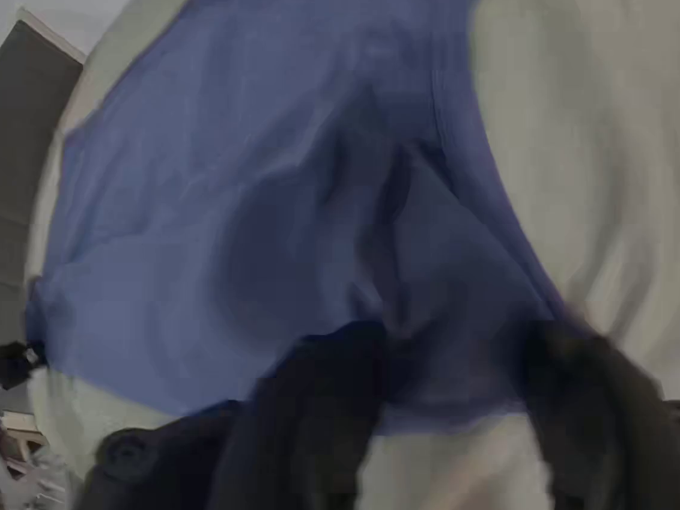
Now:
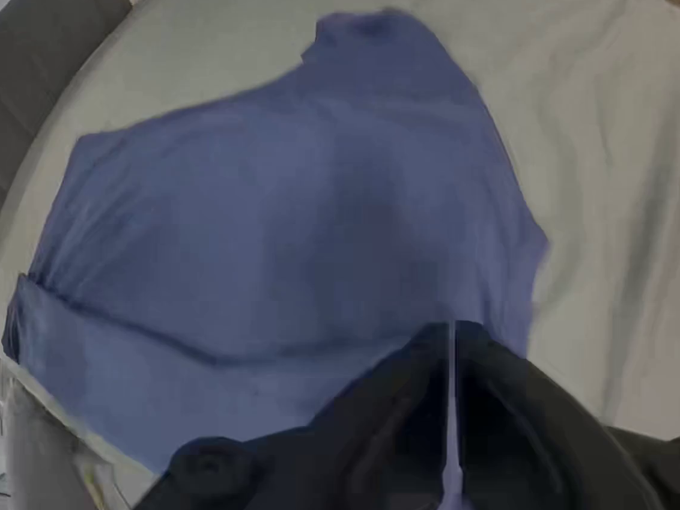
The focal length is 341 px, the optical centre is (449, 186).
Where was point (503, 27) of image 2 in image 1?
out of view
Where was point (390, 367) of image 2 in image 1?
on the gripper
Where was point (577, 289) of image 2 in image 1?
[637, 218]
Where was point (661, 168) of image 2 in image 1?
out of view
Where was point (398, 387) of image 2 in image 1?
on the gripper
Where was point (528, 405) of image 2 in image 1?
on the gripper
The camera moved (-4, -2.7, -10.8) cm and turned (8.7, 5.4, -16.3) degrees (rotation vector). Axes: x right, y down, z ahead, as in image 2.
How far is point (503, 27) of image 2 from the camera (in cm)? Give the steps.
Match in image 1: out of view, so can't triangulate
Depth ≈ 37.3 cm
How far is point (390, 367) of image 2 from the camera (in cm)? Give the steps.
Match in image 1: it moves with the camera, so can't triangulate
Depth ≈ 8.0 cm
